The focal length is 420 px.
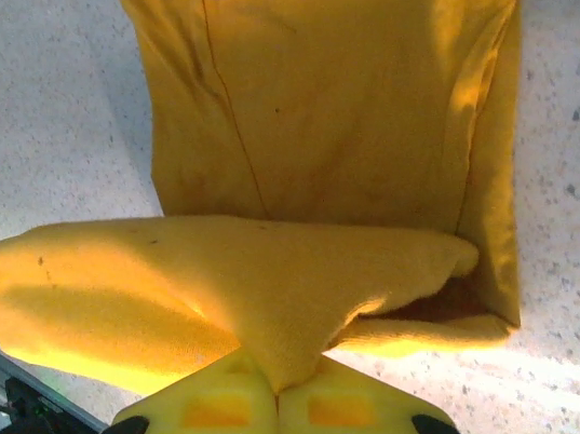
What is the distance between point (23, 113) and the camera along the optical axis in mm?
408

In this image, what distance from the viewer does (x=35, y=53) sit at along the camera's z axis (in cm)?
37.7

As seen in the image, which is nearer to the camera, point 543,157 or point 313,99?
point 543,157

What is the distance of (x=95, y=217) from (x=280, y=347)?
33.8 cm

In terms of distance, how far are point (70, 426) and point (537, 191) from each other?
0.51 m

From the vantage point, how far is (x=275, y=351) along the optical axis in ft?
0.27

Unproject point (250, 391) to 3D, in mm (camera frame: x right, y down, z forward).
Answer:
(-7, 29, 71)

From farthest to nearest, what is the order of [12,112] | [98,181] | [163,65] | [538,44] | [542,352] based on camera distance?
[12,112] → [98,181] → [163,65] → [542,352] → [538,44]

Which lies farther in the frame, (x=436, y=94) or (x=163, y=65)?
(x=163, y=65)

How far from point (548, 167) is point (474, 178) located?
30 mm

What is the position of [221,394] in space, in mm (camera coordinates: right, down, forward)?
(-12, 30, 71)

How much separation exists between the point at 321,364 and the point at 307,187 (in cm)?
17.0

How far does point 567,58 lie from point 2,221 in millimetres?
541

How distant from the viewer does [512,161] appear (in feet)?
0.64

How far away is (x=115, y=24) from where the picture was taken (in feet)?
1.03

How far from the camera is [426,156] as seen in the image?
0.21 m

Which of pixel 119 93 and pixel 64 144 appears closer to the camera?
pixel 119 93

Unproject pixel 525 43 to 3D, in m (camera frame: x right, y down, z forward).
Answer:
(0.102, -0.075, 0.185)

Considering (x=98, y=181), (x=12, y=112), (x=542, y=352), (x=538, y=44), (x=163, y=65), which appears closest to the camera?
(x=538, y=44)

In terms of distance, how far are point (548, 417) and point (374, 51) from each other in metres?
0.20

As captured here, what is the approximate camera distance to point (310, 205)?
0.25 metres

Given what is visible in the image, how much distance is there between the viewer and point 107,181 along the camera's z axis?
0.36 m

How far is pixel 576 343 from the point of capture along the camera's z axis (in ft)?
0.65
